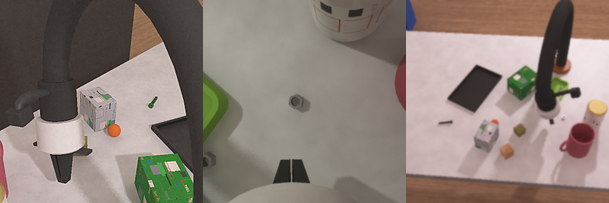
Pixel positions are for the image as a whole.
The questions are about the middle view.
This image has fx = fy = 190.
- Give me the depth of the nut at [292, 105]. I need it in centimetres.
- 18.8 cm
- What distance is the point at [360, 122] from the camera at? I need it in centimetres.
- 18.4 cm
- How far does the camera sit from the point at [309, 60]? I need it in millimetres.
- 191 mm
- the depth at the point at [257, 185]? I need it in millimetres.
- 199 mm
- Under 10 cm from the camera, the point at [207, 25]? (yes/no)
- no
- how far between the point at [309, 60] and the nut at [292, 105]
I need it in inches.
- 1.8 in
